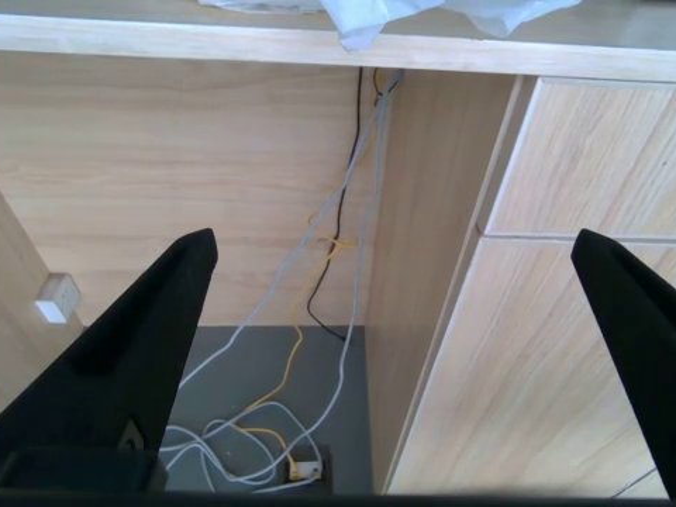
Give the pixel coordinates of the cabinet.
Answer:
[126, 155]

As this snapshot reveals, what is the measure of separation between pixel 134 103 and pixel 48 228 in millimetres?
358

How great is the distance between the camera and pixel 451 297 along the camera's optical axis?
1.372ft

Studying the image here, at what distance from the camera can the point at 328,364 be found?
1.081 meters

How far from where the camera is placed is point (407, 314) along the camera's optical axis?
60.6cm

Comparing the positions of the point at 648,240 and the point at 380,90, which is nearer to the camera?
the point at 648,240

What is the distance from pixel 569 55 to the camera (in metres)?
0.262

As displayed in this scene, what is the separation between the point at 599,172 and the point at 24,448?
35.5 centimetres

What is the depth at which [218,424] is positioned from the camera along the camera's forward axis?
99.8 centimetres

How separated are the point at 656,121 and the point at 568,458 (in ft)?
1.785

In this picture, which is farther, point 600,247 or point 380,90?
point 380,90

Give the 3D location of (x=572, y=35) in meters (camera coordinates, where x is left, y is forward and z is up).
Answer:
(-0.138, 0.268, 0.128)

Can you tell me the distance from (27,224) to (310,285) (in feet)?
1.838

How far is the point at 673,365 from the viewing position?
8.4cm

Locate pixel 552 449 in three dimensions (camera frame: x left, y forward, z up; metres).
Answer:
(-0.300, 0.627, -0.276)

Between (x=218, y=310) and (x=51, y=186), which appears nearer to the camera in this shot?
(x=51, y=186)

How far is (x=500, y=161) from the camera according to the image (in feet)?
1.076

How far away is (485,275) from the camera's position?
0.381m
